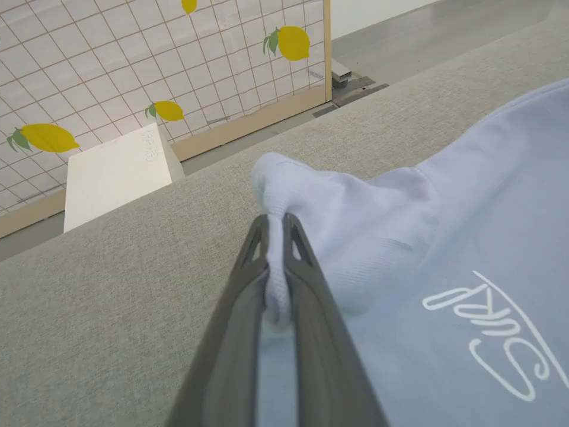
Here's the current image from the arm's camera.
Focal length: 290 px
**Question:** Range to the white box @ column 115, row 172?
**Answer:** 0.588 m.

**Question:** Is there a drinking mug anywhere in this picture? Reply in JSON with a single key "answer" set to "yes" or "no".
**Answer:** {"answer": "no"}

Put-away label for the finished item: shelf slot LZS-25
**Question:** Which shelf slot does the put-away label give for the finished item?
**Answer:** The label gives shelf slot LZS-25.

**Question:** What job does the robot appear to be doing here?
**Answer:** It seems to be handling a piece of clothing, perhaps to fold it or spread it out.

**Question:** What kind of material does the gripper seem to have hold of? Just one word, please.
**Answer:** Fabric

